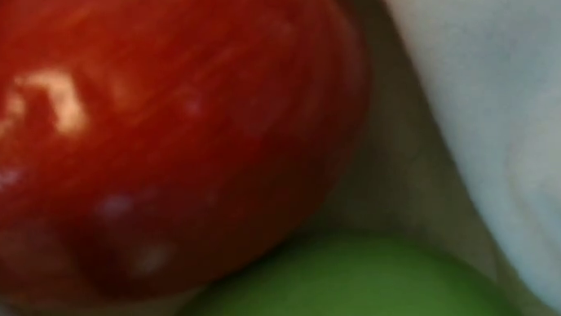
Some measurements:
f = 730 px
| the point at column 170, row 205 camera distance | 96 millimeters. |
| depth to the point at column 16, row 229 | 97 millimeters. |
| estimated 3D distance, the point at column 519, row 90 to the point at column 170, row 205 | 50 millimeters. |
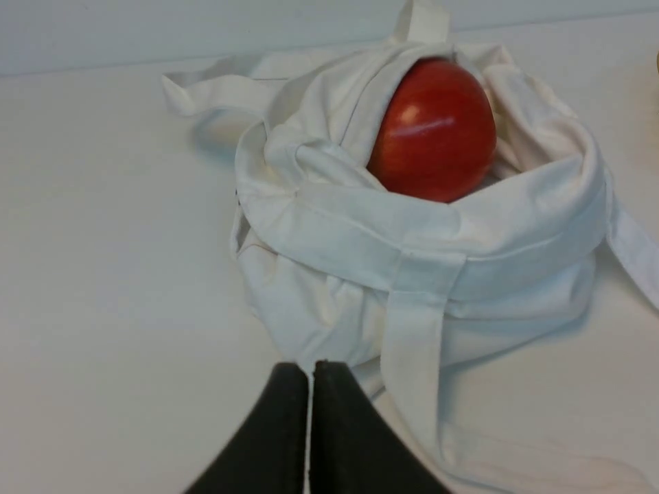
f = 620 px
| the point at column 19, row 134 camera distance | 452 millimeters. |
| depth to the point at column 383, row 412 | 268 millimeters. |
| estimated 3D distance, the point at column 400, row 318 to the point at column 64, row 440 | 154 millimeters. |
